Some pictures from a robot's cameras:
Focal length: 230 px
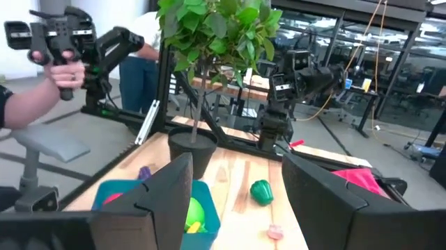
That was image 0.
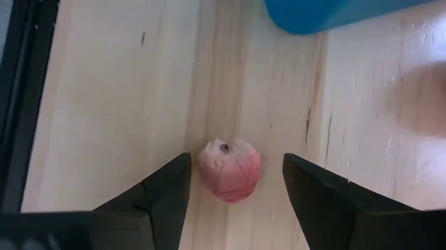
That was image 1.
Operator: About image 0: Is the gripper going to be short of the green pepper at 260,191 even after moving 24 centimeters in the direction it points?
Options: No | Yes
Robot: Yes
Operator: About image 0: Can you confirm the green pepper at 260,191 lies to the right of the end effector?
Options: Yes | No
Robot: Yes
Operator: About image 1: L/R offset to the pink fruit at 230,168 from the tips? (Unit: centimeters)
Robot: Left: 0.7 centimeters.
